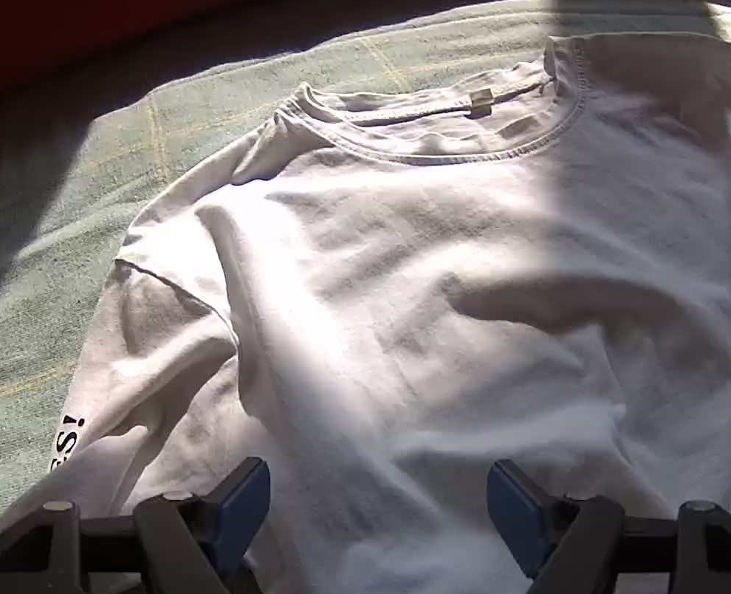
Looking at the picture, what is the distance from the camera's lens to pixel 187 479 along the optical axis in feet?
0.661

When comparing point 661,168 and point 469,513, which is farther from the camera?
point 661,168

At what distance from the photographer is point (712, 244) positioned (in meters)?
0.253

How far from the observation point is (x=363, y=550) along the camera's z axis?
18.5 centimetres

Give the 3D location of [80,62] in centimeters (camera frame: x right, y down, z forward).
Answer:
(-23.4, -19.7, 38.5)

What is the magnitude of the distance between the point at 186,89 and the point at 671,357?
1.098 ft

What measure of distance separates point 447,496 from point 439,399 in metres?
0.040

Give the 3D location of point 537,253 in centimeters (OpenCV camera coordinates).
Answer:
(8.1, -2.1, 25.3)

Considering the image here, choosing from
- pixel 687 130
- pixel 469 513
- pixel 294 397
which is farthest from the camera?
pixel 687 130

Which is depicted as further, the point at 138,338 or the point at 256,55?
the point at 256,55

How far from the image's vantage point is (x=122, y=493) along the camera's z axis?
0.638 feet

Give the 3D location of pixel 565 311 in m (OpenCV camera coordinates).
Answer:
(0.089, 0.006, 0.235)

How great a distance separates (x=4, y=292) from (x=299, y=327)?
0.583ft

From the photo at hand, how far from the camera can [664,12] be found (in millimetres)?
412

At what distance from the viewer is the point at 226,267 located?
25.9 cm

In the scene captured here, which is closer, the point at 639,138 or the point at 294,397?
the point at 294,397

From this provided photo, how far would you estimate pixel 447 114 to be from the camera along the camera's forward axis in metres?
0.315

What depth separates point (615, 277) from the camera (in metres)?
0.240

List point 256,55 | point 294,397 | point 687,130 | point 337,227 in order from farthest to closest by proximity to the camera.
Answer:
point 256,55
point 687,130
point 337,227
point 294,397

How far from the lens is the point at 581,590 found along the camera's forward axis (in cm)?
6.4

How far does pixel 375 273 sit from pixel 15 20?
1.178ft

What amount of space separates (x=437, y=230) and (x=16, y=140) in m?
0.314

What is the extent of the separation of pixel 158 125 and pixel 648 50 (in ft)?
1.084
